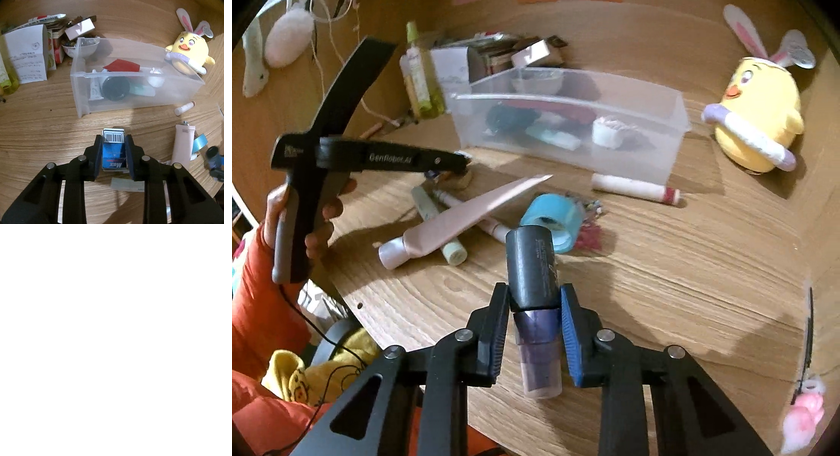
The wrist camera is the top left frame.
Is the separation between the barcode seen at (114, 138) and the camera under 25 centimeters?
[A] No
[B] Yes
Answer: B
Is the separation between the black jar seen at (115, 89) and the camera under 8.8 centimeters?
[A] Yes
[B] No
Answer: B
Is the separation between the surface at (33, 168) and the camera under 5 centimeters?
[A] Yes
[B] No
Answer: B
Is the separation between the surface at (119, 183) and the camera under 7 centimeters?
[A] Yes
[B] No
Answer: B
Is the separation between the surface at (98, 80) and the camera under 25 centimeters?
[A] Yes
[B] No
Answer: A
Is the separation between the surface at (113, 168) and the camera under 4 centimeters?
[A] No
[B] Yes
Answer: A
